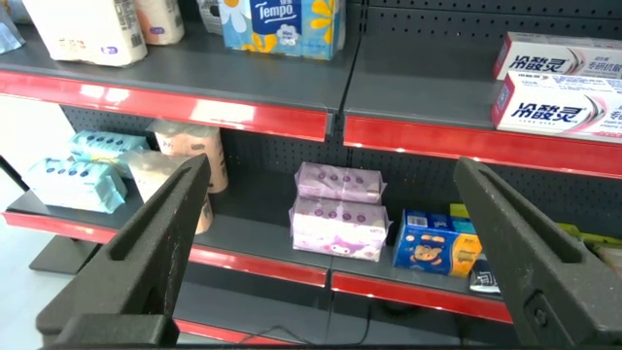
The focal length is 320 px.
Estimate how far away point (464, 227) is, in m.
0.589
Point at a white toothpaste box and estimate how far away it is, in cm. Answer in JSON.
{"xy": [565, 106], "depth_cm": 35.0}
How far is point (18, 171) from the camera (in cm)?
100.4
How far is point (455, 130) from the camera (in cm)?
38.4
